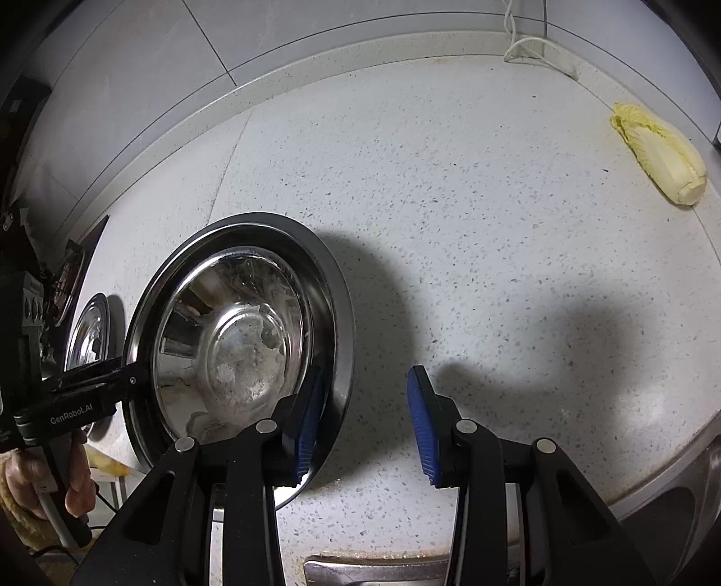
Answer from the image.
Question: If I drew a straight line from the spot at x=559, y=329 to the round steel bowl at x=235, y=343, how long would it be in cm? Leave out the unit.
Answer: 19.9

Question: What is the distance between the camera and the spot at x=526, y=313 in cm? Leave out the unit.
Answer: 13.7

Question: I want to know how far the spot at x=333, y=230 is from the camera. Report lengths in cm. Leave out the unit.
Answer: 19.4

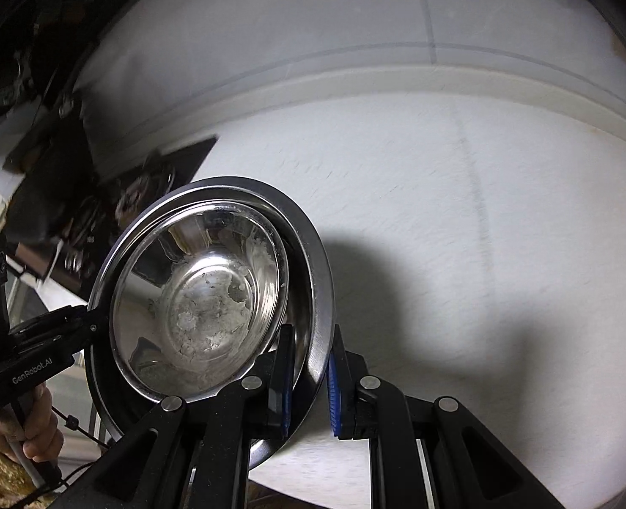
Question: If I drew a straight line from the spot at x=354, y=350 to the loose bowl at x=202, y=303, how long would it be in cm? Leave out the unit.
Answer: 11.7

Question: What is the distance between the camera and the loose bowl at x=202, y=303 in cm? Leave out the unit.
Answer: 16.4

Question: I want to know how far the spot at x=324, y=438 is from the camera. Report lengths in cm. Leave out the unit.
Answer: 15.8

